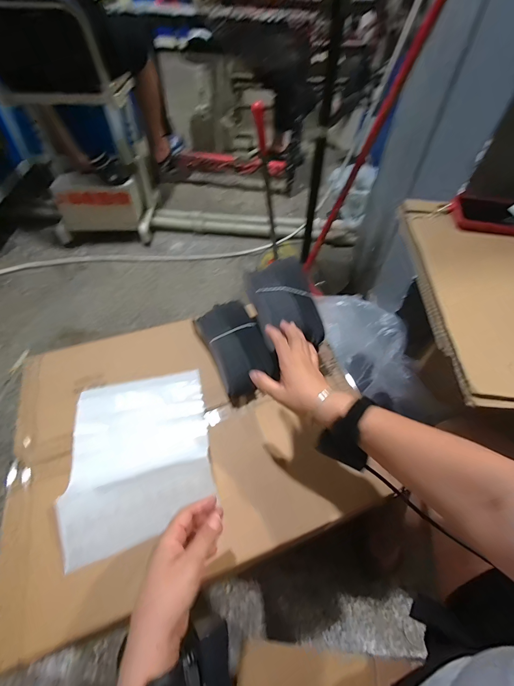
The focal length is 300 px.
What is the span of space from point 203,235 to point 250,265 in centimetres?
39.9

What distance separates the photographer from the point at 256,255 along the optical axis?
1403mm

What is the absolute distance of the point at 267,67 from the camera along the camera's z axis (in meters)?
1.910

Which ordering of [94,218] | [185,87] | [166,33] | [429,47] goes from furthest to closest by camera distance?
[185,87], [166,33], [94,218], [429,47]

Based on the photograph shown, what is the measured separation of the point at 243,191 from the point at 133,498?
1.977 m

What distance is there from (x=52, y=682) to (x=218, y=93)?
2794 millimetres

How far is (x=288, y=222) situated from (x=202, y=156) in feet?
2.788

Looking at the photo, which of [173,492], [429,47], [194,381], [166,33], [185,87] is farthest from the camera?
[185,87]

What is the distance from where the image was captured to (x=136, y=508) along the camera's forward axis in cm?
43.9

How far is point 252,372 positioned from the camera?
441mm

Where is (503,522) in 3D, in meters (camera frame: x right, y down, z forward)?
(0.206, 0.150, 0.253)

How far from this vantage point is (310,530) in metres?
0.444

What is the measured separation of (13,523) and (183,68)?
2.442 meters

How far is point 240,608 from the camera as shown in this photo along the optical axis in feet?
2.112

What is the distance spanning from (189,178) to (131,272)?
1.093 metres

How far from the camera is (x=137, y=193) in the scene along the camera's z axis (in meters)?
1.463

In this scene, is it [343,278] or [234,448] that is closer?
[234,448]

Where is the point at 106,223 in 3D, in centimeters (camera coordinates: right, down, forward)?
(-70.5, -55.9, 142.1)

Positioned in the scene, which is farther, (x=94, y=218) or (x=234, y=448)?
(x=94, y=218)

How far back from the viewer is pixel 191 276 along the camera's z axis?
1374mm

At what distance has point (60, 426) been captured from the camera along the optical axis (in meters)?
0.538

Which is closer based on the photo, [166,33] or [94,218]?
[94,218]

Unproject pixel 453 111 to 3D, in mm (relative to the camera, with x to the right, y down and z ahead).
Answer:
(446, -524, 686)
